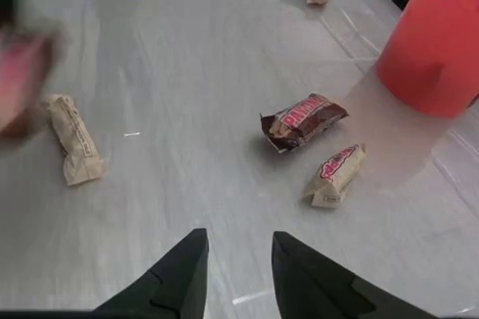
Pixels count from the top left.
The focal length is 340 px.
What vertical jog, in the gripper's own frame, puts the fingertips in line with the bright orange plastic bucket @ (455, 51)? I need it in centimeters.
6.4 centimeters up

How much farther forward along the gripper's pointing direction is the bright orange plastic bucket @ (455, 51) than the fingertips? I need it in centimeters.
around 22.0 centimeters

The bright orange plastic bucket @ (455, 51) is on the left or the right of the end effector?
right

